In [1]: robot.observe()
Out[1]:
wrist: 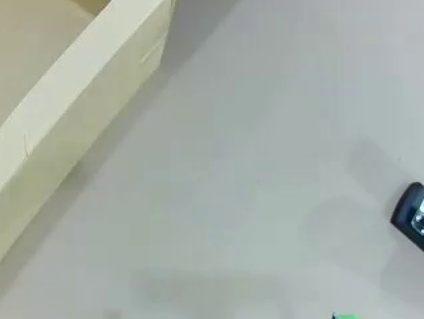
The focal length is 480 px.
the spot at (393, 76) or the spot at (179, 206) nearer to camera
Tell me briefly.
The spot at (179, 206).
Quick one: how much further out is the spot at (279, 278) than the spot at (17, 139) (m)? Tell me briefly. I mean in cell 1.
0.095m behind.
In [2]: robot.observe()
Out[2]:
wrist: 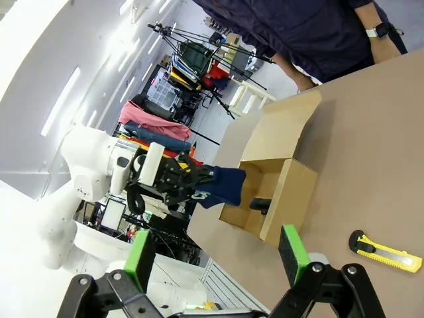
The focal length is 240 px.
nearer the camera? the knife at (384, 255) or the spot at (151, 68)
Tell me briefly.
The knife at (384, 255), it seems.
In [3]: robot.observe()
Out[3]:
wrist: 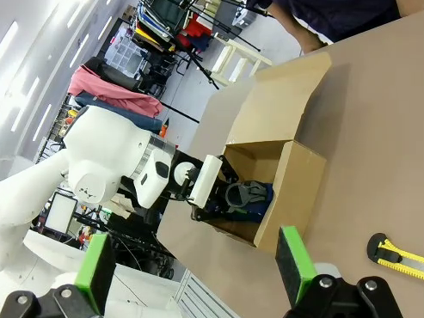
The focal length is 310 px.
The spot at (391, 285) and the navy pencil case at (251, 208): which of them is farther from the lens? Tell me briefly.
Farther: the navy pencil case at (251, 208)
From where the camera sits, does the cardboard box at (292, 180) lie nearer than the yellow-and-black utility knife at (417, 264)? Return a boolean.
False
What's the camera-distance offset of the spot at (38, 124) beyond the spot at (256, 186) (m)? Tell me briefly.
Something like 4.813m.
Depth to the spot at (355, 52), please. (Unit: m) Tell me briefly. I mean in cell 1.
The camera is 0.308m from the spot at (355, 52).
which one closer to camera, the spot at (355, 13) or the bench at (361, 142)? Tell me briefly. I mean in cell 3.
The bench at (361, 142) is closer.
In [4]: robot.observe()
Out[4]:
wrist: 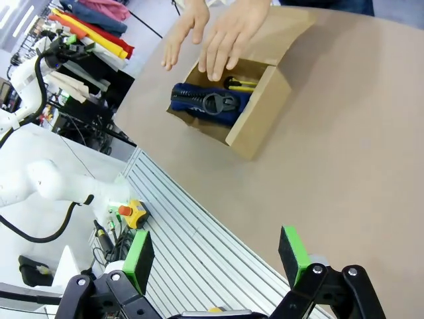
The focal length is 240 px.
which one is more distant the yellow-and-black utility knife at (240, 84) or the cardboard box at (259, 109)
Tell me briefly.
Looks like the yellow-and-black utility knife.
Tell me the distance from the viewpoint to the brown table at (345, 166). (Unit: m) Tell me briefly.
The camera is 0.375m from the brown table at (345, 166).
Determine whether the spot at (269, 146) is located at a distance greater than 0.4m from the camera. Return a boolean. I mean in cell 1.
False
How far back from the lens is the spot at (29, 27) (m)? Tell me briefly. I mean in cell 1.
Approximately 0.271m.
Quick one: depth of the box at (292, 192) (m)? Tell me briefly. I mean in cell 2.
About 0.477m from the camera.
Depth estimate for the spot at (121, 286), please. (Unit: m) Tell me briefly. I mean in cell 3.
About 1.854m from the camera.
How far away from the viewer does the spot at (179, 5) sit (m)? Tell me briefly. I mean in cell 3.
It's roughly 2.999m from the lens.
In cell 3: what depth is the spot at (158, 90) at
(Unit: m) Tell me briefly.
The spot at (158, 90) sits about 5.811m away.
